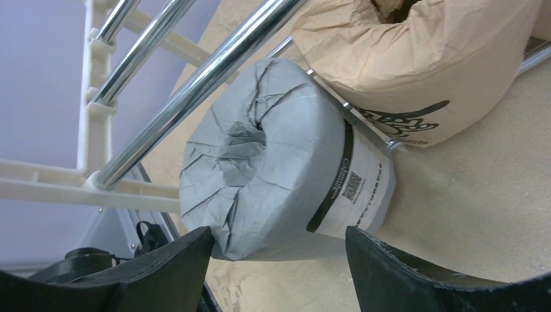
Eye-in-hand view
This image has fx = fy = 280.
[request] Pulling the tan printed roll near x=422, y=72 to centre it in the picture: is the leading edge its left or right side?
[reply] left
[request] In the camera's view, would moving the gripper a little to the right bring it sideways nearer to the tan printed roll near x=422, y=72?
[reply] yes
